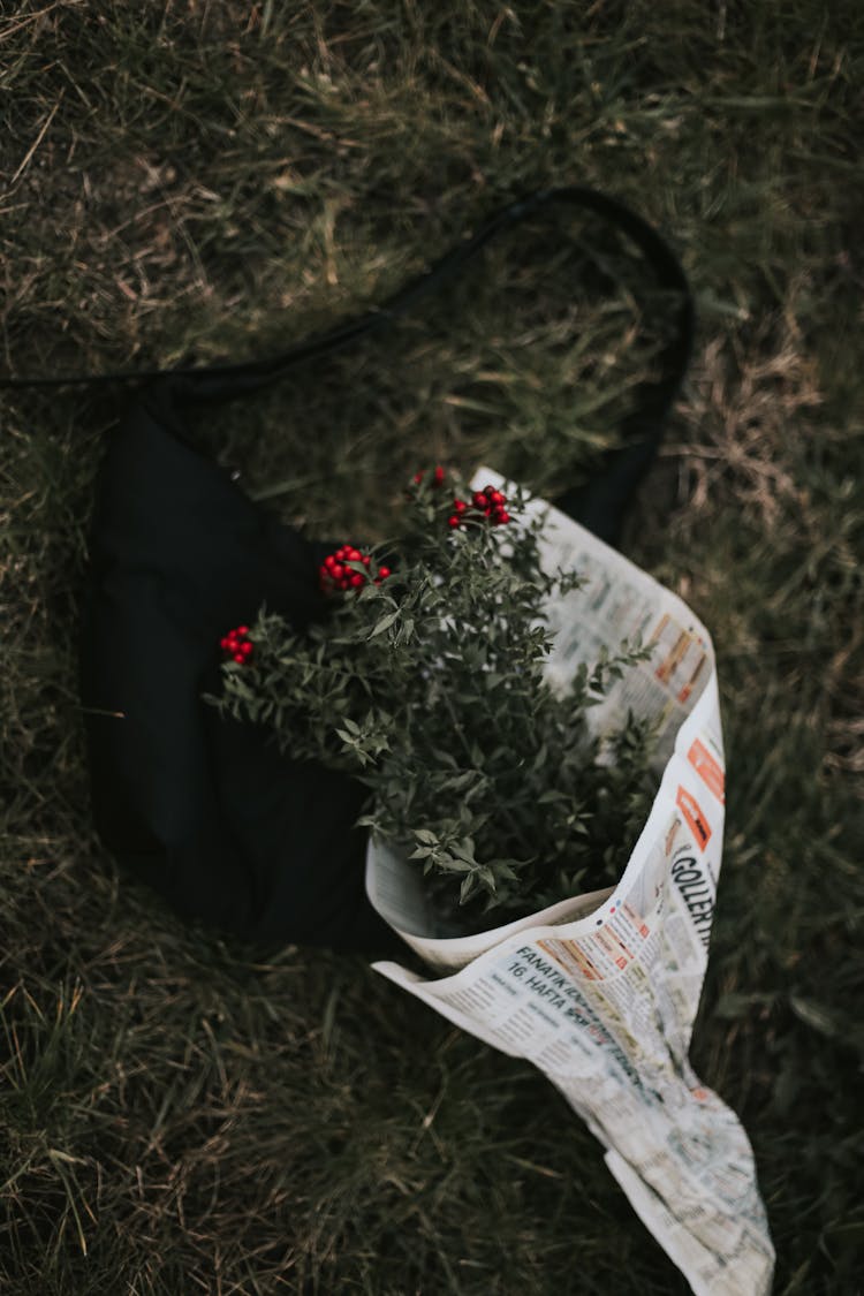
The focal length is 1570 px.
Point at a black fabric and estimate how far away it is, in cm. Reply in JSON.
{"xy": [220, 580], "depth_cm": 91.6}
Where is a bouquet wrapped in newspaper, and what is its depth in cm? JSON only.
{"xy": [535, 818], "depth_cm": 84.8}
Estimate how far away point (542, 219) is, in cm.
104.3
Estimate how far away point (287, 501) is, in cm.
101.4
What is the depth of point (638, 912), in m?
0.821
